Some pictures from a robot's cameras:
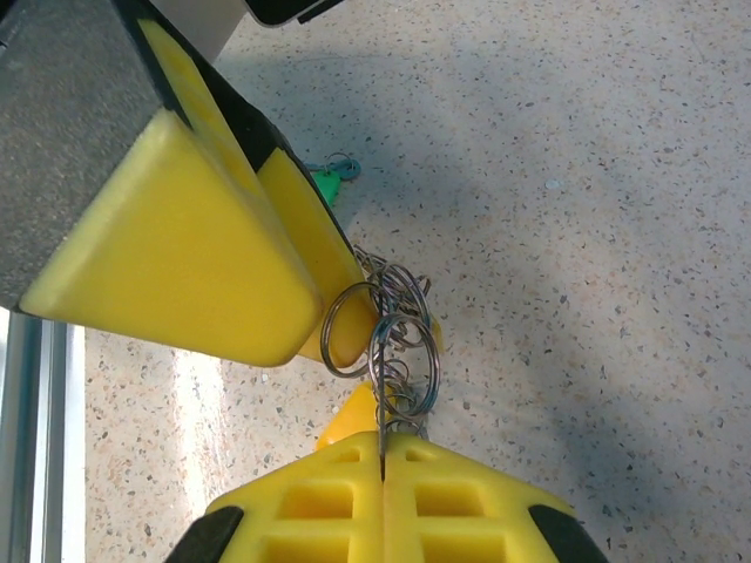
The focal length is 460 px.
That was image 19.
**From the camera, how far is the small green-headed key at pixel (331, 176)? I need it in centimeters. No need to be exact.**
28

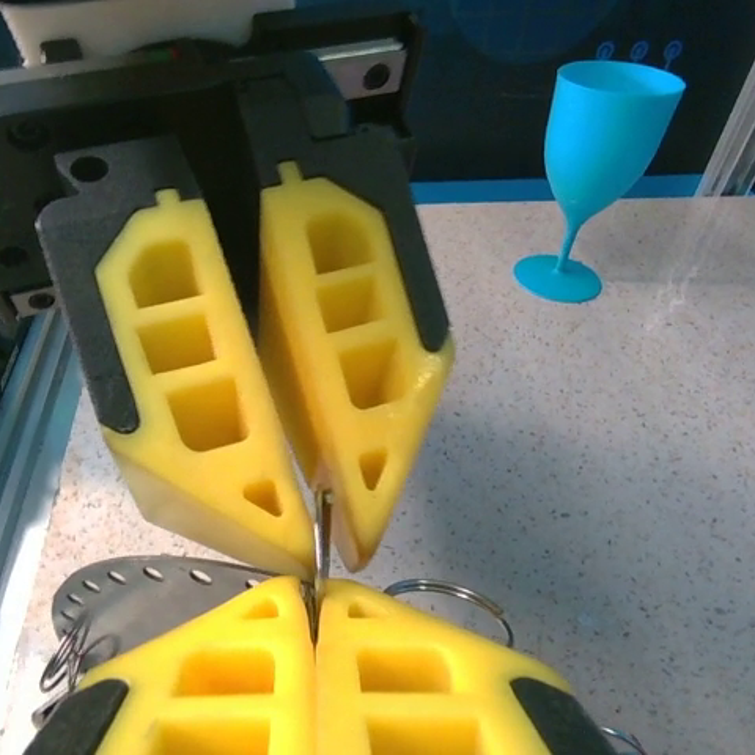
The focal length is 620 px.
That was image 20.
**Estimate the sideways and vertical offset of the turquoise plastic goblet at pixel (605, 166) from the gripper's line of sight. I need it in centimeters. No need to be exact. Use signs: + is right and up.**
(21, 2)

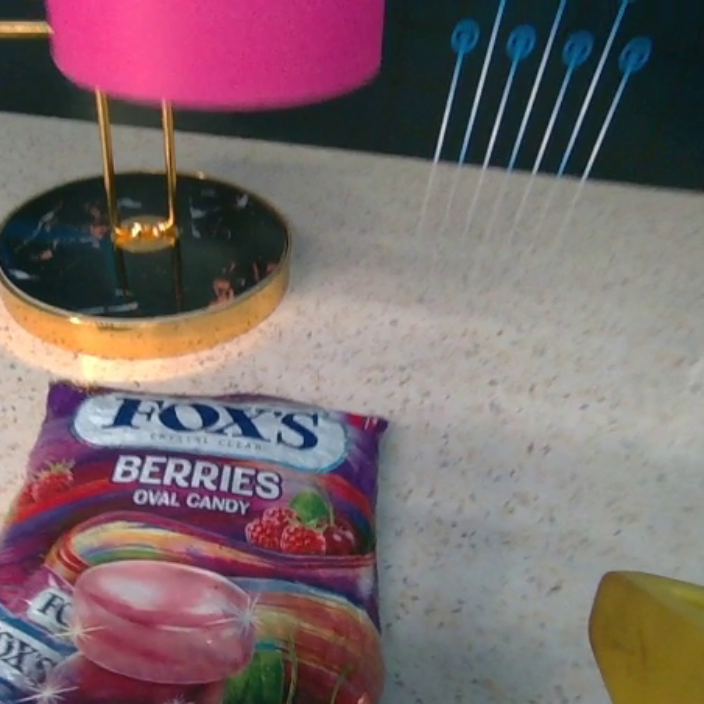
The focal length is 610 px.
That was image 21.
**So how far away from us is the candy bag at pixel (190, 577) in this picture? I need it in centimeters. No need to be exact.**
17

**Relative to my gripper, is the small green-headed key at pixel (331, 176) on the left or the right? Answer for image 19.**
left

